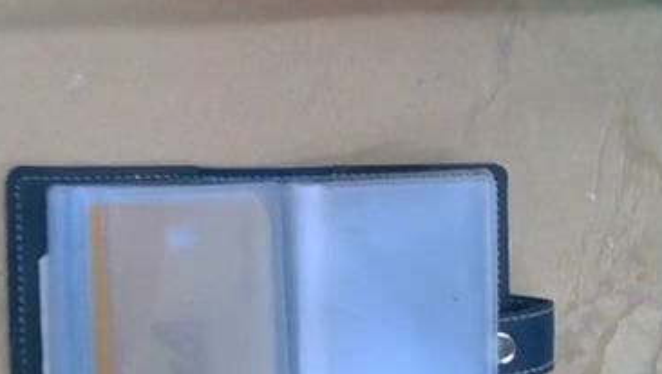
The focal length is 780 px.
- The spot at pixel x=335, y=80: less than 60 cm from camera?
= Yes
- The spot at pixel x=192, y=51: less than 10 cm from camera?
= No
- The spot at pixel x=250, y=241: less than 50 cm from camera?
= Yes
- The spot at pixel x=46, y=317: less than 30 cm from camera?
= Yes
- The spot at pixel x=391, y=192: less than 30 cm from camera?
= Yes
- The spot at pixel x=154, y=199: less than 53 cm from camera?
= Yes
